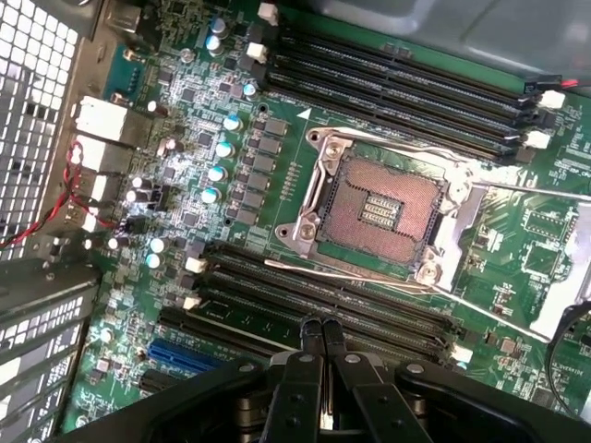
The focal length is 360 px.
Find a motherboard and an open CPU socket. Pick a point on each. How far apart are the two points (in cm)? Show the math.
Motherboard: at (199, 137), depth ≈ 20.3 cm
Open CPU socket: at (383, 209), depth ≈ 19.9 cm
Difference in the image plane ≈ 11.0 cm
Depth difference = 20.3 - 19.9 = 0.4 cm
Distance = sqrt(difference in the image plane^2 + depth difference^2) = sqrt(11.0^2 + 0.4^2) = 11.0 cm
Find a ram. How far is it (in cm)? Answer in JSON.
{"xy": [277, 318], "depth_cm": 20.3}
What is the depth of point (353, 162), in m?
0.197
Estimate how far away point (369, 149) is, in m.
0.198
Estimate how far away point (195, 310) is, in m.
0.183
